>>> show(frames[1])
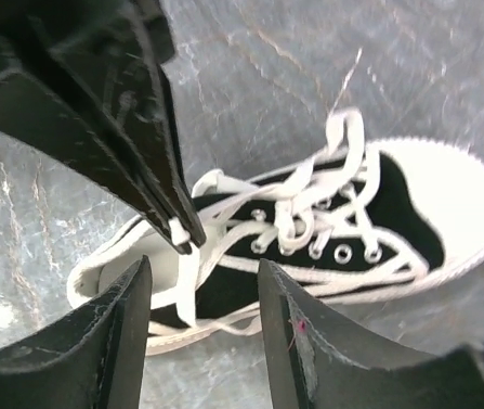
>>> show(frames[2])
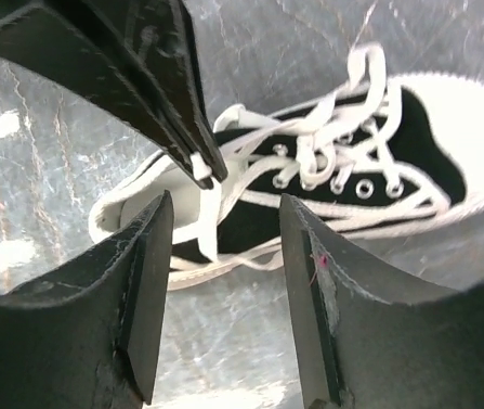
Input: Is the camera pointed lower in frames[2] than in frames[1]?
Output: Yes
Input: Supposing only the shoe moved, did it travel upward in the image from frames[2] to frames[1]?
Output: No
